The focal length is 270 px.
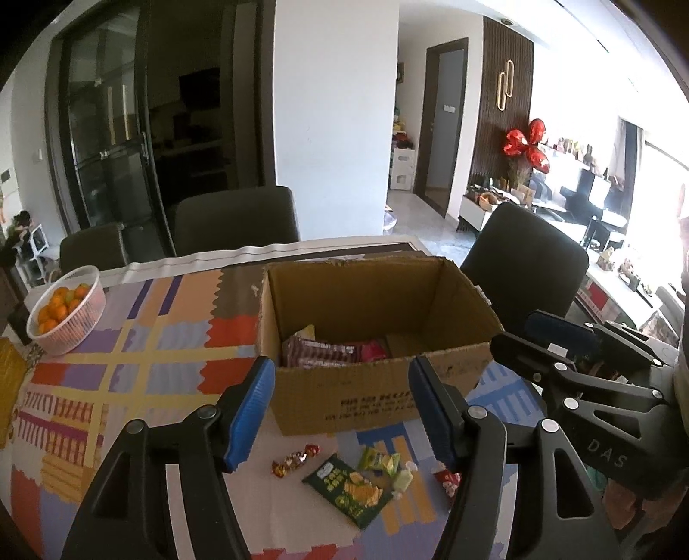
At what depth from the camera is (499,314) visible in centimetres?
71.0

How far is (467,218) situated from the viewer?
7.327ft

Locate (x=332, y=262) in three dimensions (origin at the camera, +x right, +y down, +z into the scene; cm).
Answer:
(-1.1, -3.5, 30.5)

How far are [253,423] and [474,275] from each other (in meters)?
0.86

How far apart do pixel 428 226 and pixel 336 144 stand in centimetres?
164.9

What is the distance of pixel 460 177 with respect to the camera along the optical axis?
2.26m

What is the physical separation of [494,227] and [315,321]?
0.68 m

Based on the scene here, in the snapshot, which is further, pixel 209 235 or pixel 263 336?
pixel 209 235

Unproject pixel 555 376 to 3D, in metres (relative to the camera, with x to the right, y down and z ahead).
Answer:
(0.094, 0.037, 0.083)

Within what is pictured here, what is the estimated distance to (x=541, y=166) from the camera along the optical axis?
1721 mm

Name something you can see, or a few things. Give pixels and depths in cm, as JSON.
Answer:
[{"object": "striped brown Costa packet", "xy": [321, 351], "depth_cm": 32.4}, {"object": "dark green packet", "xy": [348, 489], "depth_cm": 22.5}, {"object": "open cardboard box", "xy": [370, 401], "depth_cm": 23.9}, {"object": "patterned cloth", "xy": [142, 345], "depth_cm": 37.0}]

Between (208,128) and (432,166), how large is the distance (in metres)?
3.01

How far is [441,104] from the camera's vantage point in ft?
8.52

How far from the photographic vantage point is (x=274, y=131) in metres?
1.07

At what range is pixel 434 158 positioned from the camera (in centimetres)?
307.7

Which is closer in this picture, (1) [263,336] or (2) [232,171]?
(1) [263,336]

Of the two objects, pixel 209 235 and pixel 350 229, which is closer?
pixel 209 235

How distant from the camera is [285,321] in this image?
1.152ft
